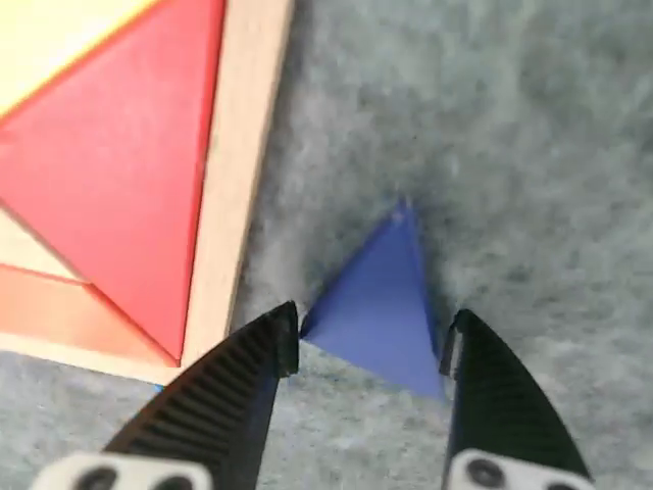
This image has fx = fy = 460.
Q1. how far away is the point at (201, 275) from the camera in this shot
A1. 10.9 centimeters

Q2. What's the camera depth reading for the point at (127, 310)?
A2. 11.6 centimeters

Q3. i need the depth for the point at (251, 254)
A3. 11.6 centimeters

Q4. Distance of the point at (390, 99) from camera < 22 centimeters?
A4. yes

